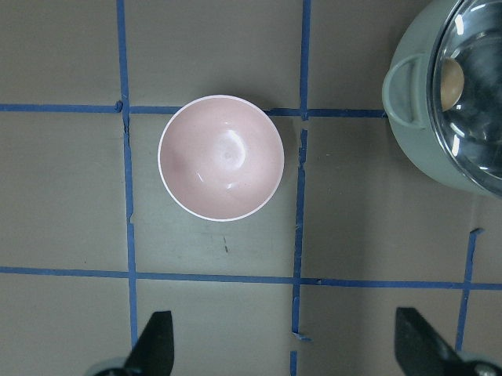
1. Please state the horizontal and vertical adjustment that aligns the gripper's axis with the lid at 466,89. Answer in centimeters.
right 23.5, then up 14.3
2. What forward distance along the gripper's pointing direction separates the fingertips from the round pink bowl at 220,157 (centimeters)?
33.7
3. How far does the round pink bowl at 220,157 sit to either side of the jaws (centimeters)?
left 5.8
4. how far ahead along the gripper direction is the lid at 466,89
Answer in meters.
0.285
